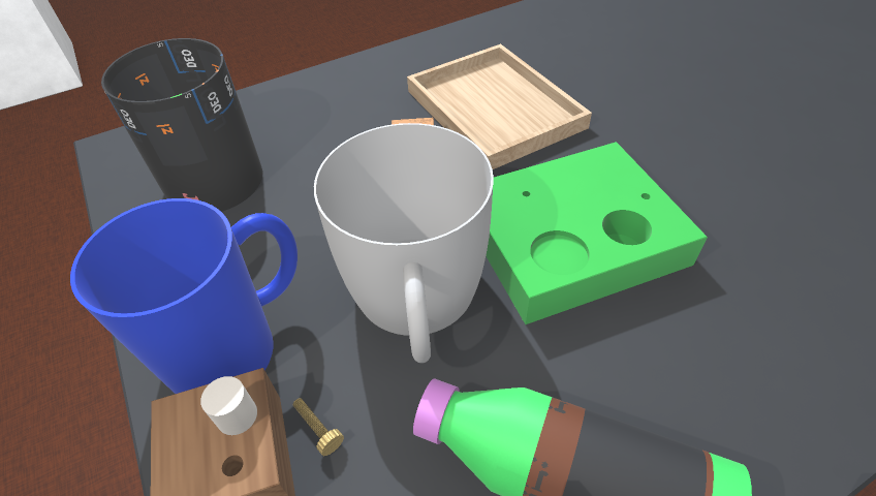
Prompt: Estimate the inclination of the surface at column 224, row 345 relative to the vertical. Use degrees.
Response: 3

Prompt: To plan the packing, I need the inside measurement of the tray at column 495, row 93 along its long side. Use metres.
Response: 0.125

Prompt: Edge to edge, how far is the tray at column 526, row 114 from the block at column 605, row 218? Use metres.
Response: 0.036

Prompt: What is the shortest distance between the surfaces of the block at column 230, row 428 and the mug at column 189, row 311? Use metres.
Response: 0.007

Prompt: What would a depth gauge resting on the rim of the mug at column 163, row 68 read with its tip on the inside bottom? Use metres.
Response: 0.096

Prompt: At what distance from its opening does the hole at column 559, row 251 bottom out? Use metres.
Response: 0.004

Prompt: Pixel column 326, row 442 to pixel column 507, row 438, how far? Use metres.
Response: 0.099

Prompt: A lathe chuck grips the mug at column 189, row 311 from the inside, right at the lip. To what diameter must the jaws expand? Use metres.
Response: 0.071

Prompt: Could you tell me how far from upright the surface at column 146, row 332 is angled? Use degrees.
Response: 2

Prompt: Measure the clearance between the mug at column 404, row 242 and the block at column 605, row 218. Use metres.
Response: 0.009

